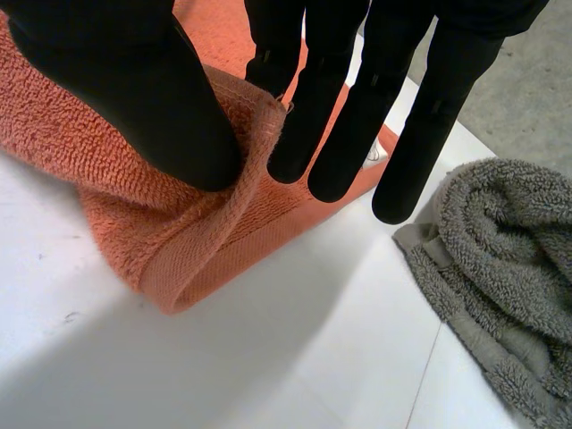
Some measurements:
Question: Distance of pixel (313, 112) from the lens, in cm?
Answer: 12.9 cm.

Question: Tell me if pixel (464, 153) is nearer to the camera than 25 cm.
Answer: No.

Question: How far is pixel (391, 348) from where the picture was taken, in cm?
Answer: 19.4 cm.

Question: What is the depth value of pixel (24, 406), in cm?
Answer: 10.8 cm.

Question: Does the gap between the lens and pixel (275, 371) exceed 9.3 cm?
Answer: Yes.

